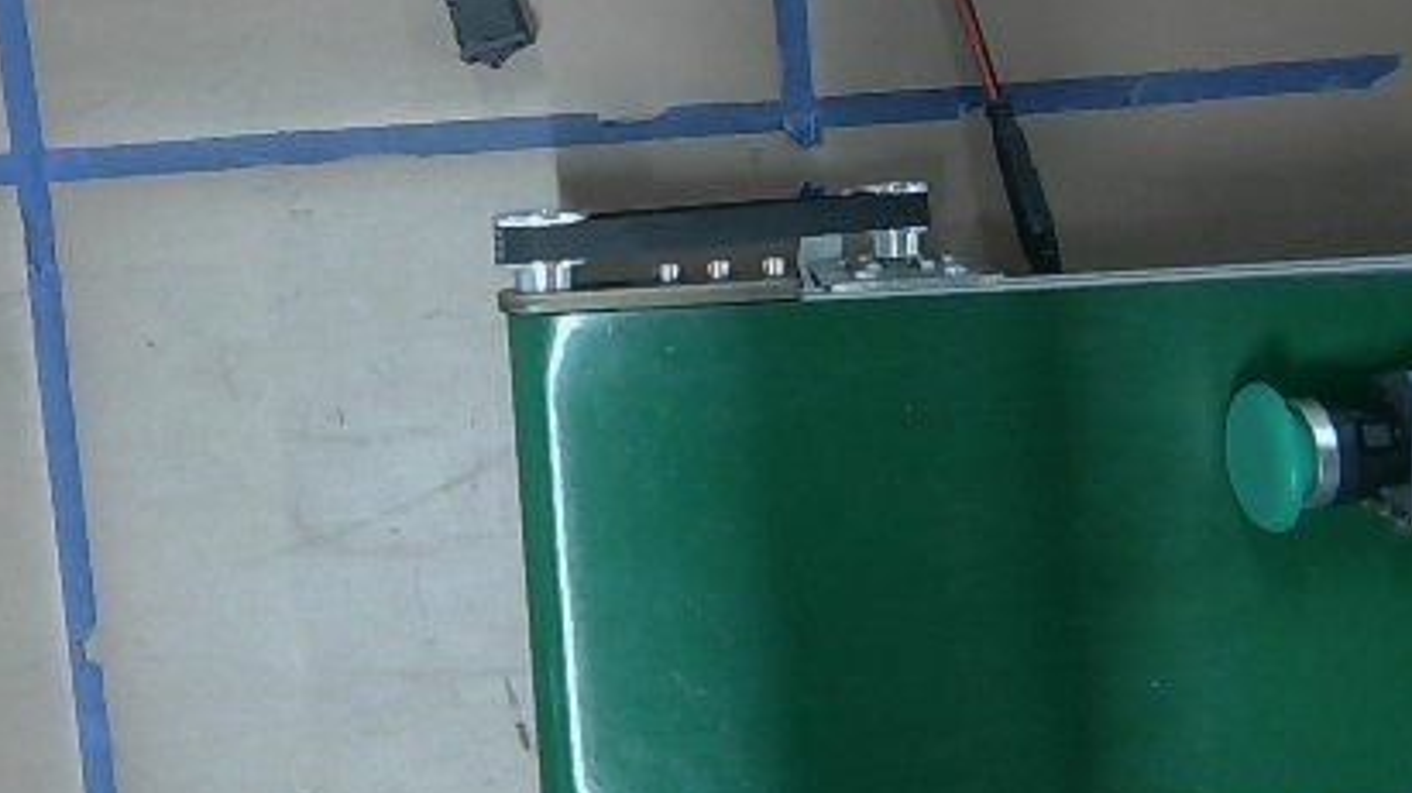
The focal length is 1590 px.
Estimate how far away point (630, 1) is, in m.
0.489
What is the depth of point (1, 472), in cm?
50.5
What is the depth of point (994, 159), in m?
0.495
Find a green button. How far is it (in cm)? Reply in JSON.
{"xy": [1272, 454], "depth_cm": 41.4}
